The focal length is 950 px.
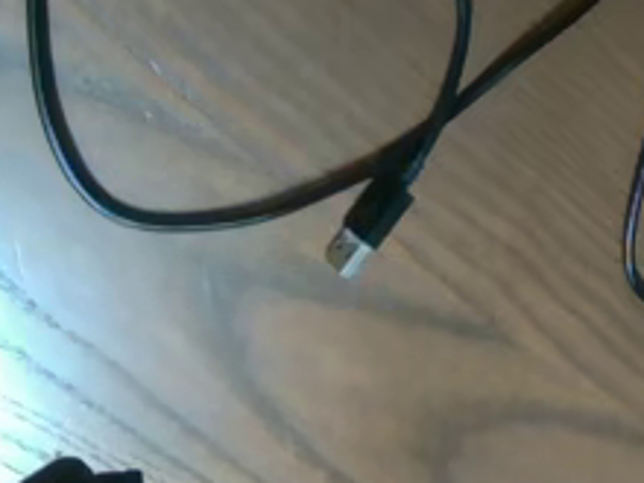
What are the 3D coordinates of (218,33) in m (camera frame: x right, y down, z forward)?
(-0.030, -0.062, 0.285)

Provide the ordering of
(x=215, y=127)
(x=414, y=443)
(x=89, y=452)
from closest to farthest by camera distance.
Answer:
(x=215, y=127)
(x=89, y=452)
(x=414, y=443)

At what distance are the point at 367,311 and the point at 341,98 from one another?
7.2cm

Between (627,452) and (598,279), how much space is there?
72 millimetres

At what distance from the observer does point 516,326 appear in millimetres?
330

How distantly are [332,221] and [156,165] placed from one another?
0.057 meters

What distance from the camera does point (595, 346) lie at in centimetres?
33.8

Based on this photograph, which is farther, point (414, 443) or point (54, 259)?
point (414, 443)

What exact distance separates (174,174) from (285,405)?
0.280ft

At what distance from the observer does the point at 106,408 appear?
0.310 m

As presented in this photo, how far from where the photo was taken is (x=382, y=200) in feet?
0.998

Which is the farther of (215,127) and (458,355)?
(458,355)

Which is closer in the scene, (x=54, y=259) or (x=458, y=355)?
(x=54, y=259)

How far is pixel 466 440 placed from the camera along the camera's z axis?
33.8 centimetres

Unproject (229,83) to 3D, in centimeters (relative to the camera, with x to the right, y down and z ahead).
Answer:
(-2.7, -4.8, 28.9)

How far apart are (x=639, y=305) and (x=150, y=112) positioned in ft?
0.601

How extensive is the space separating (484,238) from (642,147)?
6.5 centimetres

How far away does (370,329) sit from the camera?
320 millimetres

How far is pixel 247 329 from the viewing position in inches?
12.26

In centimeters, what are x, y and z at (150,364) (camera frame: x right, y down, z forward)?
(-5.2, 3.8, 30.9)

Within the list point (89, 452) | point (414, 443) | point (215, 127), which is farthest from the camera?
point (414, 443)

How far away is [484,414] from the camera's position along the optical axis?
13.24 inches

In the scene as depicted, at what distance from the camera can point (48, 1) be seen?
27.4 centimetres
